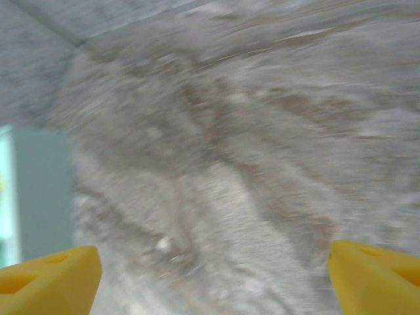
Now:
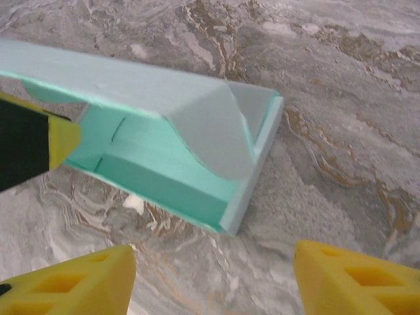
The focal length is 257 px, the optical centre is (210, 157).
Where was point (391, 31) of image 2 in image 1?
[318, 86]
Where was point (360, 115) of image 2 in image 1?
[297, 162]
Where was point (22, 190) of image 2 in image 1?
[101, 243]
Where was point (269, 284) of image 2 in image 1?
[244, 293]
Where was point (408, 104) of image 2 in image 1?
[330, 147]
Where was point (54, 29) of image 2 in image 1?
[103, 124]
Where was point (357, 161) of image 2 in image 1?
[296, 199]
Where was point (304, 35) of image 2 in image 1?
[258, 100]
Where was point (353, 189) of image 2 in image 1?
[294, 221]
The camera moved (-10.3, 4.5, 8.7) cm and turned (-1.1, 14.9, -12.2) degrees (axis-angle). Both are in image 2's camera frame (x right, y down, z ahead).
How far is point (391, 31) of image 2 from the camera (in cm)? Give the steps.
Same point in image 1: (318, 86)
Lens distortion: small
With the camera's turn undone = (318, 86) rotated by (1.1, -14.9, 12.2) degrees = (258, 102)
Shift in x = 258 - 391 = -133 px
Pixels from centre = 258 - 210 = 48 px
Depth = (focal length * move right - pixels from centre * move ahead) / shift = (257 * (-10.3) - 48 * 8.7) / (-133) = (-2647.1 - 417.6) / (-133) = -3064.7 / (-133) = 23.0 cm
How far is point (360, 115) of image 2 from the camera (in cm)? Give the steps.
Same point in image 1: (297, 162)
Lens distortion: small
With the camera's turn undone = (297, 162) rotated by (1.1, -14.9, 12.2) degrees = (225, 167)
Shift in x = 225 - 360 = -135 px
Pixels from centre = 225 - 210 = 15 px
Depth = (focal length * move right - pixels from centre * move ahead) / shift = (257 * (-10.3) - 15 * 8.7) / (-135) = (-2647.1 - 130.5) / (-135) = -2777.6 / (-135) = 20.6 cm
